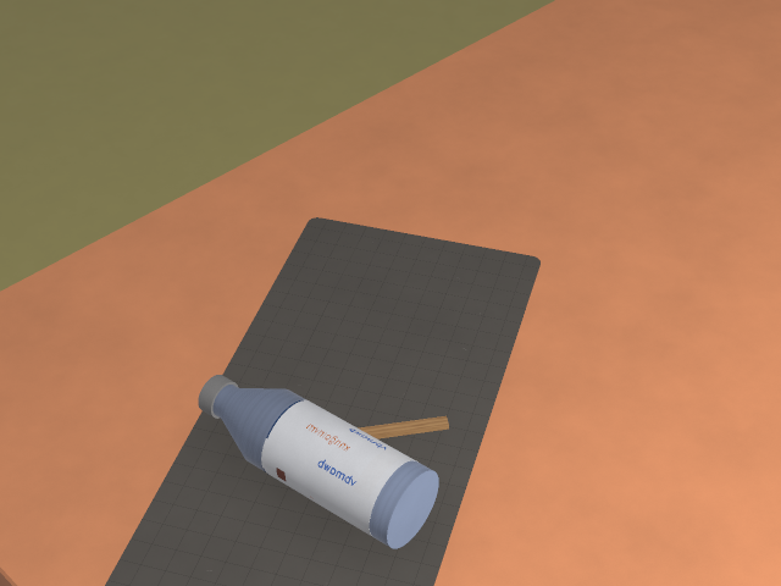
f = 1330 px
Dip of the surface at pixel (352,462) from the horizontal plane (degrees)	20 degrees
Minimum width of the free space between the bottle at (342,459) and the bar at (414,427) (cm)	1.9 centimeters
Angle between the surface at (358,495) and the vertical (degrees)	36 degrees
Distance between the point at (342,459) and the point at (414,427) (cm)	10.7 centimeters
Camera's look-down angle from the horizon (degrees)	41 degrees
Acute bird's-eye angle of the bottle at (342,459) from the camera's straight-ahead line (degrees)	52 degrees
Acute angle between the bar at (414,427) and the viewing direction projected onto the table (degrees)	80 degrees
